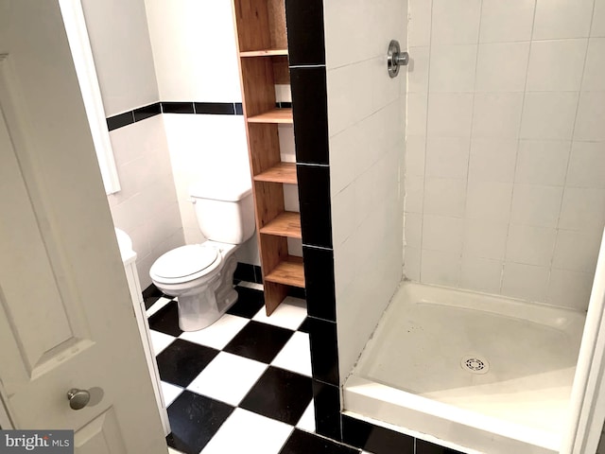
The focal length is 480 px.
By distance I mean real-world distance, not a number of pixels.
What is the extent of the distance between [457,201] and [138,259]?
1781 millimetres

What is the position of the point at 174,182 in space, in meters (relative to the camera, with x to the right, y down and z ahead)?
(-0.80, -0.28, 2.97)

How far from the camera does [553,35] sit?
1.83 meters

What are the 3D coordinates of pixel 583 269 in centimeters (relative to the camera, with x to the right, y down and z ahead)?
(124, 19, 210)

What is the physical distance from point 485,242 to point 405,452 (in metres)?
1.04

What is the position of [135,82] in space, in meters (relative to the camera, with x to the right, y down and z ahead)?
(-0.91, -0.78, 2.59)

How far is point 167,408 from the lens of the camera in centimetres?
208

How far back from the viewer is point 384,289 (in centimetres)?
222

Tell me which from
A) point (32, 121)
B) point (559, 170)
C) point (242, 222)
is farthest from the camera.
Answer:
point (242, 222)

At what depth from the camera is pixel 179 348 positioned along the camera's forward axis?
2453 millimetres

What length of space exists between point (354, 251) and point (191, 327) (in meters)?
1.22

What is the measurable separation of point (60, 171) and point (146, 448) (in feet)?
2.35

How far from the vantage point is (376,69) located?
1.77 meters

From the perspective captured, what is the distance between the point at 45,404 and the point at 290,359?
1.51 m

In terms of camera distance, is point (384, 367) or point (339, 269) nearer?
point (339, 269)

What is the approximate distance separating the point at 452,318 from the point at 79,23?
7.36 feet

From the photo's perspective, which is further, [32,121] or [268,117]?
[268,117]

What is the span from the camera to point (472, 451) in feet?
5.32

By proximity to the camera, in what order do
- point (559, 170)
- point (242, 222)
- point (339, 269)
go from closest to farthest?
point (339, 269)
point (559, 170)
point (242, 222)

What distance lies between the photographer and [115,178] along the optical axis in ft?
8.22

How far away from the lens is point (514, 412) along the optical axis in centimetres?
176

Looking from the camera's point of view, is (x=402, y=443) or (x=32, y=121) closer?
(x=32, y=121)

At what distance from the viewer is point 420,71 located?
2107 mm
